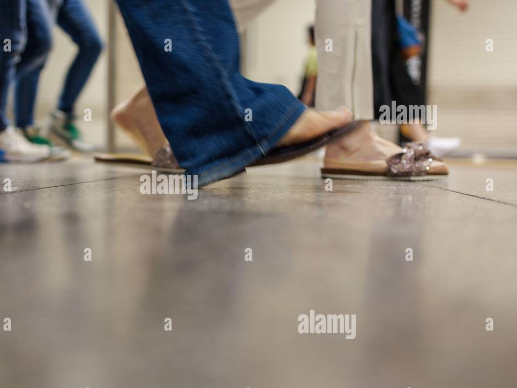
### Which of these two is further from the camera: the white sneaker @ (9, 148), the black flip-flop @ (305, 146)?
The white sneaker, it's more distant.

